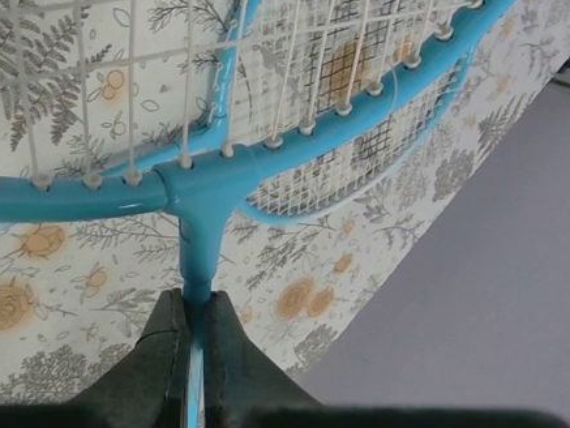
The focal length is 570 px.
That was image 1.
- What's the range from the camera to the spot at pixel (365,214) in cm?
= 46.4
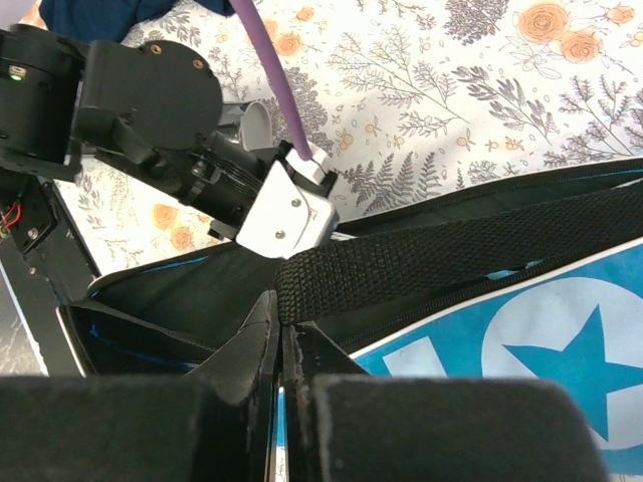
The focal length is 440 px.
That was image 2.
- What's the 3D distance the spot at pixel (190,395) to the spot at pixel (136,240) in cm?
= 51.8
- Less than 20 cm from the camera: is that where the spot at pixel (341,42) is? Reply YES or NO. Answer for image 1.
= NO
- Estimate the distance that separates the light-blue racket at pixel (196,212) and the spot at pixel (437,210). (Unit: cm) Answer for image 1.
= 47.3
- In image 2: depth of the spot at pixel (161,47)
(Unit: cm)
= 21.1
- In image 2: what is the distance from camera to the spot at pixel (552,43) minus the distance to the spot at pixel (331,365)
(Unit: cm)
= 31.9
